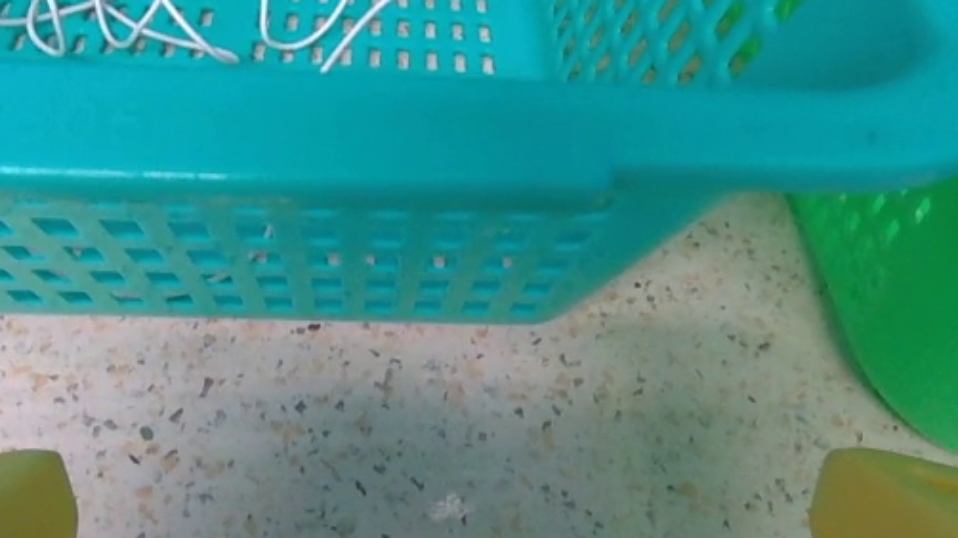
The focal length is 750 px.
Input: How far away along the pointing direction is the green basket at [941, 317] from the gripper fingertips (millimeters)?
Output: Approx. 53mm.
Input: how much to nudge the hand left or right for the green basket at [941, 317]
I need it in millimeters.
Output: Around 99mm right.
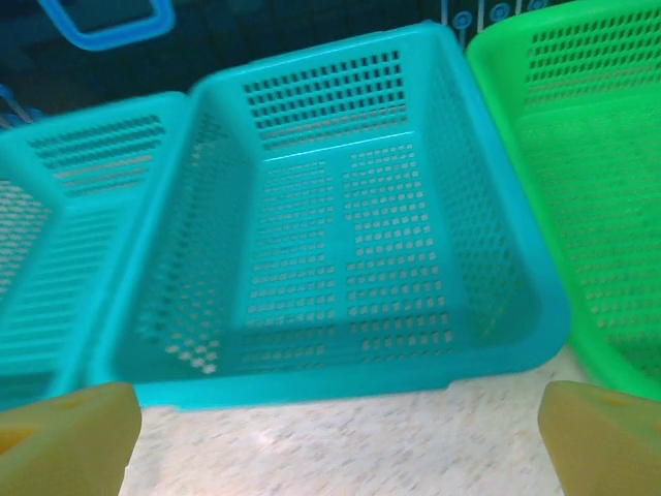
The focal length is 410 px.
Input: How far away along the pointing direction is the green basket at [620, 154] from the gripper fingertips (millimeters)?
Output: Approx. 303mm.
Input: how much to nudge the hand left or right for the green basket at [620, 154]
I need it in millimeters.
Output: Around 263mm right.
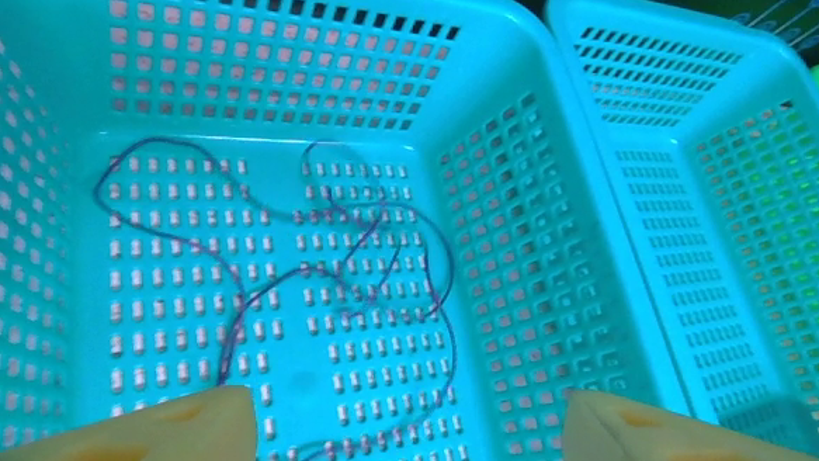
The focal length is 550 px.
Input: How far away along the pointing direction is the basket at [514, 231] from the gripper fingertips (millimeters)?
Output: Approx. 191mm.
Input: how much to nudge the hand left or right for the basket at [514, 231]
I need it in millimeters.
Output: Around 56mm right.
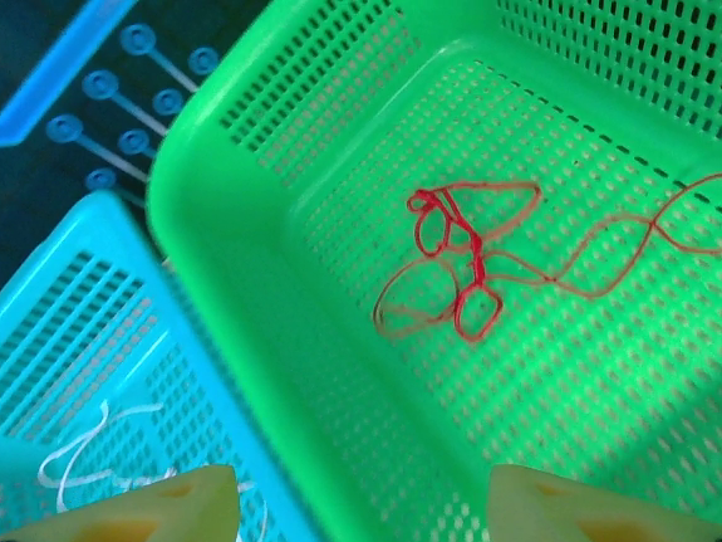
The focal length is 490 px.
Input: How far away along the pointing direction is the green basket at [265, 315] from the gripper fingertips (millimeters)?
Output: Approx. 161mm.
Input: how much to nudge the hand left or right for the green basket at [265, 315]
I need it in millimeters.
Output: Around 49mm left.
